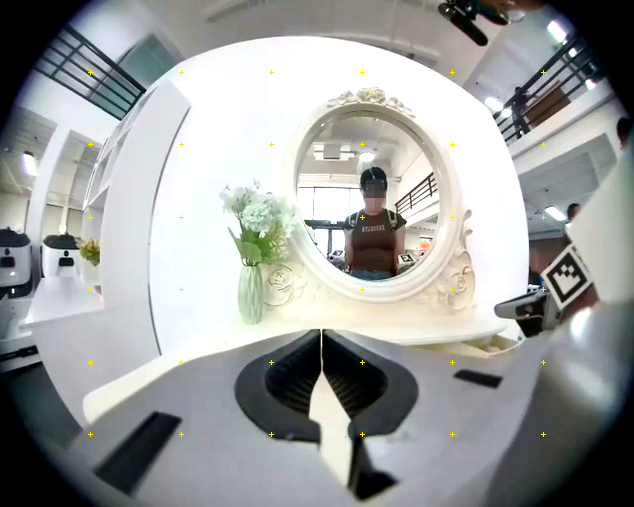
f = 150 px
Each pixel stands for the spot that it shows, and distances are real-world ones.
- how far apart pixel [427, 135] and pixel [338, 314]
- 61.7 cm
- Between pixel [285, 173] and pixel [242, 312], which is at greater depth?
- pixel [285, 173]
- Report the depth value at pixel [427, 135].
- 33.7 cm
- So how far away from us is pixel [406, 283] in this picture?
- 34.0 cm
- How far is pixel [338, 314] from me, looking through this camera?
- 36.7 cm
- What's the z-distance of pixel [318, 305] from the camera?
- 37.3 cm
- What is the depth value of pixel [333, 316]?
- 36.7 cm
